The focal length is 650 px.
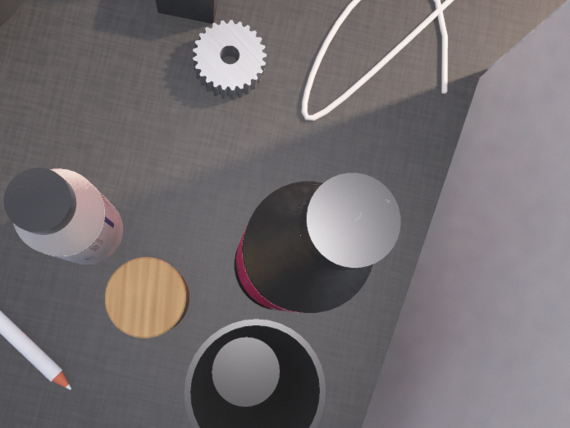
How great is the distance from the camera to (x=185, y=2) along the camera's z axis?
1.394ft

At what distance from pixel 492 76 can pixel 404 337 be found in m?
0.182

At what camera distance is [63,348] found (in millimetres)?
410

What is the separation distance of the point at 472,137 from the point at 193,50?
191 millimetres

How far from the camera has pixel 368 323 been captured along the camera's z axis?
43.4cm

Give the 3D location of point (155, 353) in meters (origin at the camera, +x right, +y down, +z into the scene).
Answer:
(-0.083, 0.089, 0.416)

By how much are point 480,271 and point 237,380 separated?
17.3 centimetres

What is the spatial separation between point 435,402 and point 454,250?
95 millimetres

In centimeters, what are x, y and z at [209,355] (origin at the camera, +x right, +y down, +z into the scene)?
(-4.2, 7.9, 36.6)

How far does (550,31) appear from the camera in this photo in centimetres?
36.0

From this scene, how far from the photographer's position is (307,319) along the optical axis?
1.409 ft

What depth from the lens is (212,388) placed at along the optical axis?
0.400 meters

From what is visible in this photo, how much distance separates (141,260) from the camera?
0.366 m

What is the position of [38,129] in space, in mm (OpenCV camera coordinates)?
(-162, -56, 427)

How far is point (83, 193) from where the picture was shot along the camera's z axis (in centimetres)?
32.6

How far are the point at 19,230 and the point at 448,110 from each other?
0.963 ft

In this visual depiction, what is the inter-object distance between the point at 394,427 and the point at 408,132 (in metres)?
0.199

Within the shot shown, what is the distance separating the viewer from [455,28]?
47.0 centimetres
